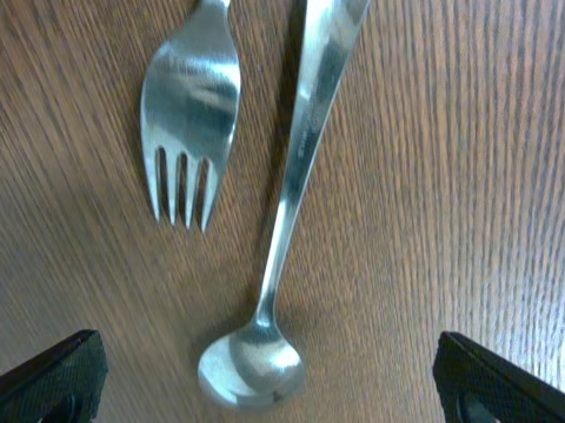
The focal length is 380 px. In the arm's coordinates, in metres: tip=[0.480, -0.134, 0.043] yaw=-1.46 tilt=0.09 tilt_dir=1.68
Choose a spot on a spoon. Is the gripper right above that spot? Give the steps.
Spoon: pixel (280, 235)
Spot straight below the gripper: (276, 252)
Error right in the picture ≈ 0.002 m
Error up in the picture ≈ 0.007 m
Picture right, in the arm's axes = (cos(yaw), sin(yaw)) = (cos(-1.46), sin(-1.46)) = (0.111, -0.994)
Picture up, in the arm's axes = (-sin(yaw), cos(yaw)) = (0.994, 0.111)
Move = error right × picture right + error up × picture up = 0.002 × (0.111, -0.994) + 0.007 × (0.994, 0.111) = (0.007, -0.001) m
Target = tip + move = (0.480, -0.134) + (0.007, -0.001) = (0.487, -0.135) m
Distance to move = √(0.007² + (-0.001)²) = 0.007 m
Lined up (within 0.02 m)? 0.007 < 0.02, so yes
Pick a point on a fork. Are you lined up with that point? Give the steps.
Fork: pixel (190, 112)
Spot straight below the gripper: (276, 252)
Error right in the picture ≈ -0.023 m
Error up in the picture ≈ 0.052 m
Picture right, in the arm's axes = (cos(yaw), sin(yaw)) = (cos(-1.46), sin(-1.46)) = (0.111, -0.994)
Picture up, in the arm's axes = (-sin(yaw), cos(yaw)) = (0.994, 0.111)
Move = error right × picture right + error up × picture up = -0.023 × (0.111, -0.994) + 0.052 × (0.994, 0.111) = (0.049, 0.029) m
Target = tip + move = (0.480, -0.134) + (0.049, 0.029) = (0.529, -0.105) m
Distance to move = √(0.049² + 0.029²) = 0.057 m
Lined up (within 0.02 m)? 0.057 ≥ 0.02, so no
